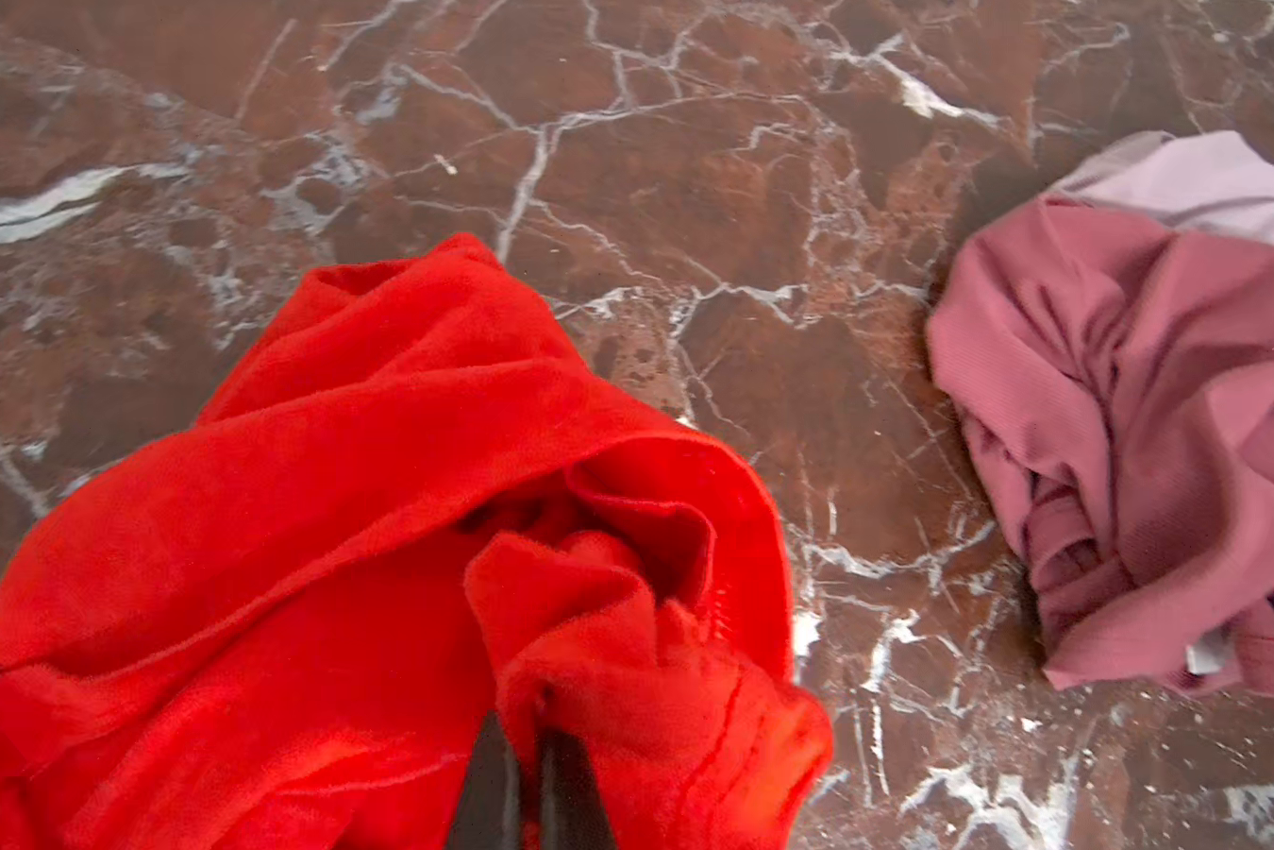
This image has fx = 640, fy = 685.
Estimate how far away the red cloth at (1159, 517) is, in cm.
26.2
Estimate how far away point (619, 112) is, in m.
0.328
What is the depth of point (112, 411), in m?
0.250
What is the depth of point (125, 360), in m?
0.255
